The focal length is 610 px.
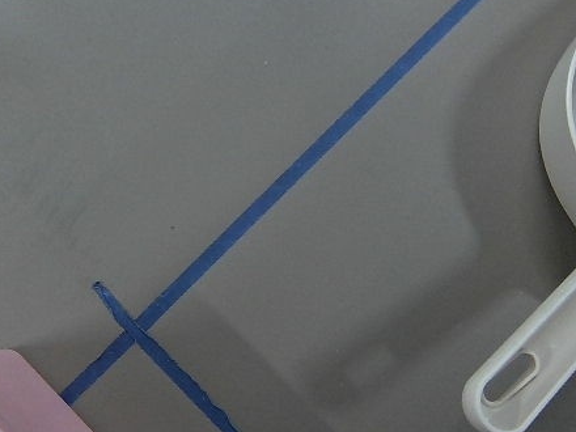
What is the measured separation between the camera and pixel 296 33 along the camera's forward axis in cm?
38.6

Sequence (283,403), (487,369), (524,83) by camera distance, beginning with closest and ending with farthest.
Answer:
(487,369) < (283,403) < (524,83)

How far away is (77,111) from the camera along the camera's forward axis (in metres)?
0.374

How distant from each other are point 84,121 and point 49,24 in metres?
0.067

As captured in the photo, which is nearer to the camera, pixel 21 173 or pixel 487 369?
pixel 487 369

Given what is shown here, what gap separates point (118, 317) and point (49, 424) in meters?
0.074

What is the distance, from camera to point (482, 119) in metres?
0.386

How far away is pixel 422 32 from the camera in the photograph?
15.34 inches

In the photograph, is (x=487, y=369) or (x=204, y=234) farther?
(x=204, y=234)

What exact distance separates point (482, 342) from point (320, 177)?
140mm

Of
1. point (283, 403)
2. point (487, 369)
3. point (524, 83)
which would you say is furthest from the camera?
point (524, 83)

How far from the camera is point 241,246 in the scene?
0.372 m

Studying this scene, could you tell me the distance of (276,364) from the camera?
365 millimetres

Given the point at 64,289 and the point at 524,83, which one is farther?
the point at 524,83

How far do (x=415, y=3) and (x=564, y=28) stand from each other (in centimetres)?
9.6

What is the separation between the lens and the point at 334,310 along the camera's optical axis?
0.370 meters

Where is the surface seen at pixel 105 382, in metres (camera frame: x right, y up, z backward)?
(-0.109, -0.100, -0.359)

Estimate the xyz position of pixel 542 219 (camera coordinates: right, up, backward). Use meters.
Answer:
(0.156, -0.002, -0.381)

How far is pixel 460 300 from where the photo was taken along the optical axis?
0.374 metres

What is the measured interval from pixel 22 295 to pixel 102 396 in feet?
0.255

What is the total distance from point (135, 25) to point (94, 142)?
3.09 inches

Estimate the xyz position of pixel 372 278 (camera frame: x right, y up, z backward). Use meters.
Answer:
(0.051, -0.038, -0.373)

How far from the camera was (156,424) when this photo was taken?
0.358 meters
